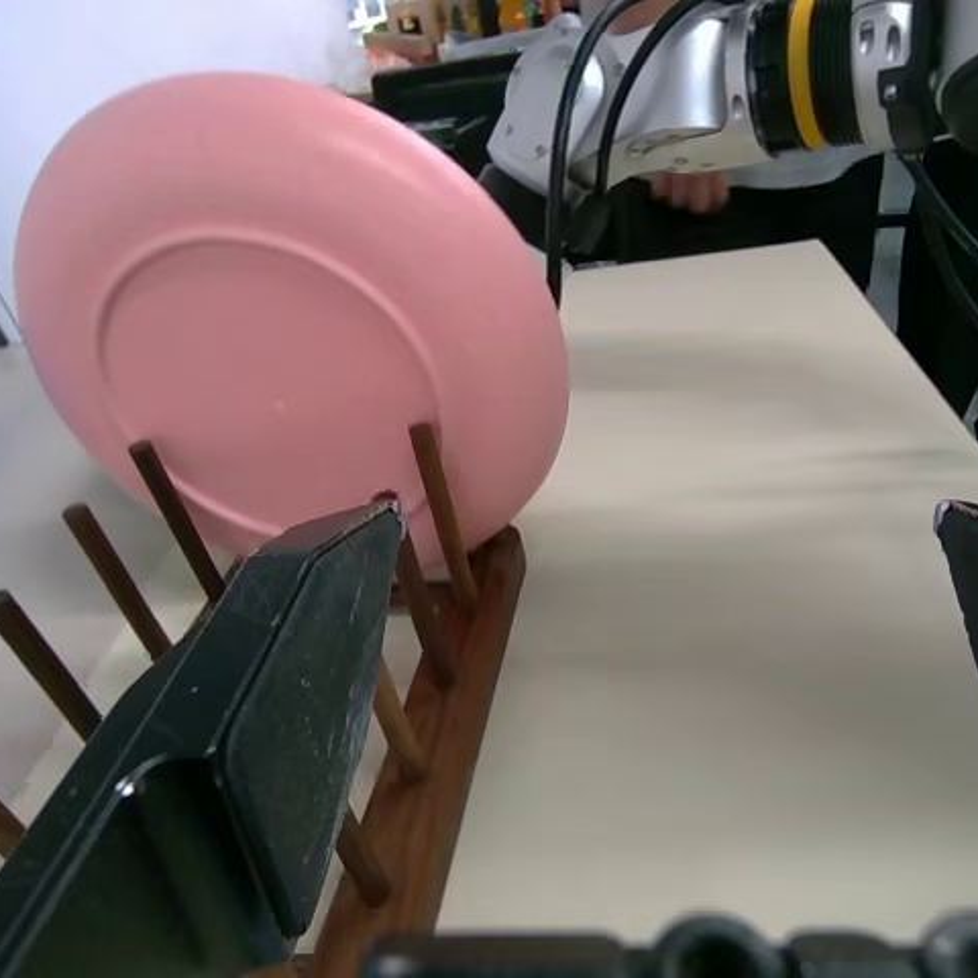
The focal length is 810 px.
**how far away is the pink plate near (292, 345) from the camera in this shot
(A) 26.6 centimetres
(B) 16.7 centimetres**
A

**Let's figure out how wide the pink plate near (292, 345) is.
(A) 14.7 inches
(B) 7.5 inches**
B

